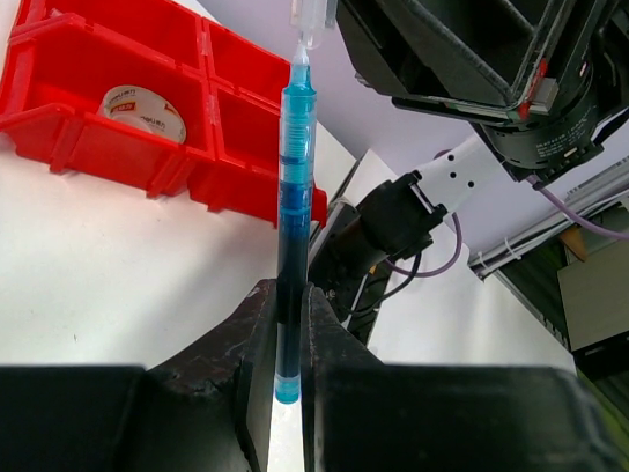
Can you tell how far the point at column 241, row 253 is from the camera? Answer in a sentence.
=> That's 49.5 cm.
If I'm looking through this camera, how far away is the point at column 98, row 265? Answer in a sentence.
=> The point at column 98, row 265 sits about 38.0 cm away.
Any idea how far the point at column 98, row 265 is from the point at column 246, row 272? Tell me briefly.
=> Estimated: 15.3 cm.
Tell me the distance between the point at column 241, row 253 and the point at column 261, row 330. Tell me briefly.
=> About 40.0 cm, straight-line.
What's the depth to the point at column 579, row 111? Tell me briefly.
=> 21.7 cm from the camera.
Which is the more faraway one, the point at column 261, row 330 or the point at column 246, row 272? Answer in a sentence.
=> It would be the point at column 246, row 272.
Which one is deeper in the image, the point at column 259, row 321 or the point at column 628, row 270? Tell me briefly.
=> the point at column 628, row 270
